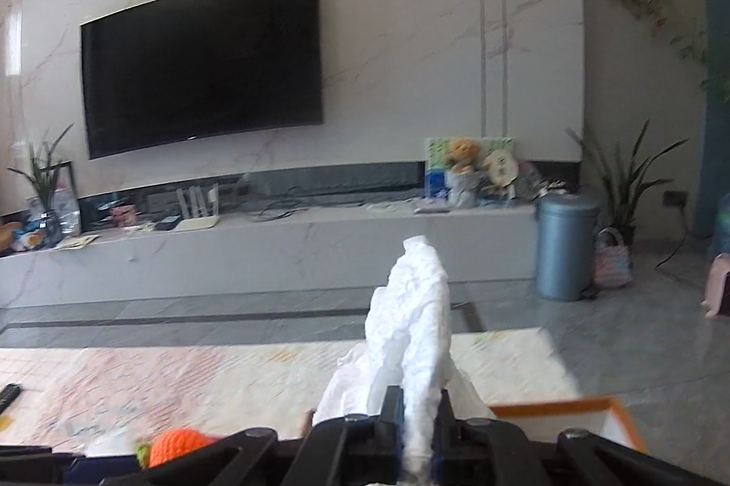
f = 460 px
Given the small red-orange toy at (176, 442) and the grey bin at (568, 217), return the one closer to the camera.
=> small red-orange toy
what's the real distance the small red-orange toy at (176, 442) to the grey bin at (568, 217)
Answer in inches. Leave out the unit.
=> 61.3
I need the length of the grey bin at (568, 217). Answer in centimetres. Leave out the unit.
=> 42.0
